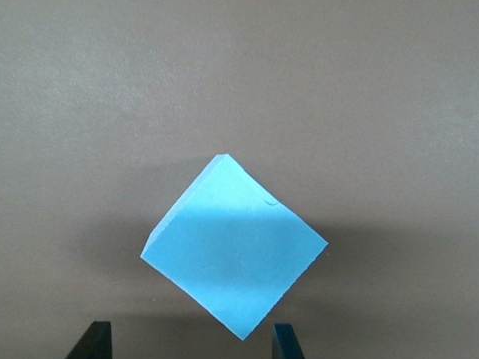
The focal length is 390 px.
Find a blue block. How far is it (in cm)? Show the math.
Position in the image: (227, 243)
Opposite edges: (189, 294), (273, 198)
Size in the image = sqrt((273 - 189)^2 + (294 - 198)^2) = 128 px
Actual size ≈ 5.7 cm
Depth = focal length * actual size / size in the image = 390 * 5.7 / 128 = 17.4 cm
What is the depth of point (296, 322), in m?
0.238
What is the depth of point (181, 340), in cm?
23.3
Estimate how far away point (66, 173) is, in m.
0.218
